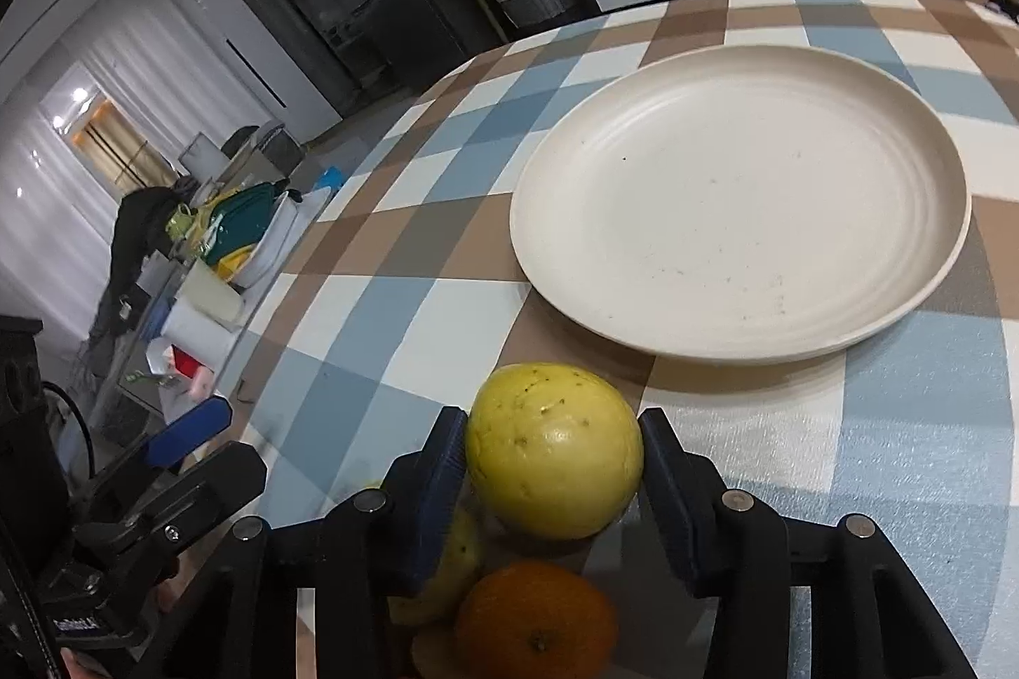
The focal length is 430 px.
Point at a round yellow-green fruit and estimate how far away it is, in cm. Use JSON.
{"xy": [552, 440], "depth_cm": 9.9}
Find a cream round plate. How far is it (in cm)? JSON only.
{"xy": [732, 203], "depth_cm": 17.0}
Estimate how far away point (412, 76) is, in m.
2.099
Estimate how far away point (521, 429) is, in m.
0.101
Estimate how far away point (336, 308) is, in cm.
27.1
